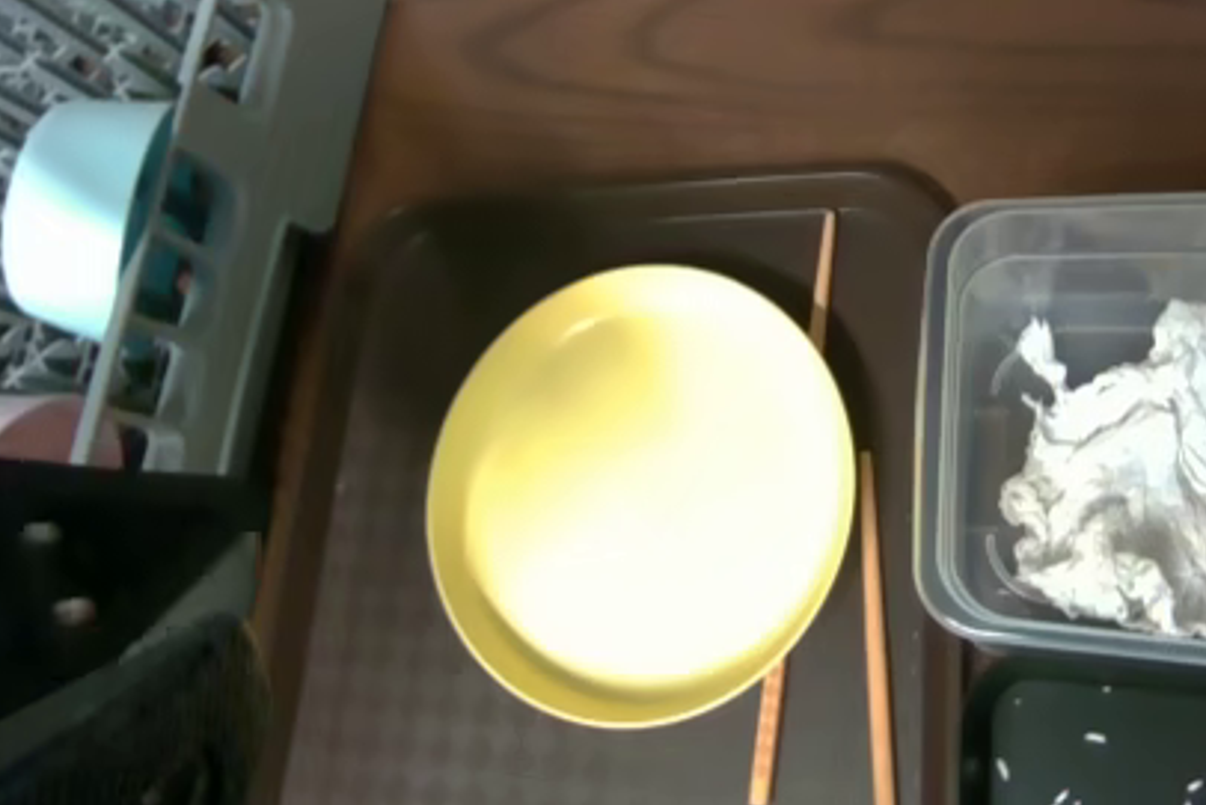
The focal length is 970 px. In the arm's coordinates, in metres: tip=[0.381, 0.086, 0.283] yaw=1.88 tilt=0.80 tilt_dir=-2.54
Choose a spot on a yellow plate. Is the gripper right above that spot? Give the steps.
Yellow plate: pixel (640, 488)
Going straight down, the gripper lands at: (947, 689)
Gap right in the image ≈ -0.123 m
Gap up in the image ≈ 0.078 m
Image right, in the arm's axes = (cos(yaw), sin(yaw)) = (cos(1.88), sin(1.88)) = (-0.304, 0.953)
Image up, in the arm's axes = (-sin(yaw), cos(yaw)) = (-0.953, -0.304)
Move = gap right · image right + gap up · image up = -0.123 · (-0.304, 0.953) + 0.078 · (-0.953, -0.304) = (-0.037, -0.141) m
New position = tip + move = (0.381, 0.086) + (-0.037, -0.141) = (0.344, -0.055) m
Length of the move = √((-0.037)² + (-0.141)²) = 0.146 m
Lined up (within 0.02 m)? 0.146 ≥ 0.02, so no
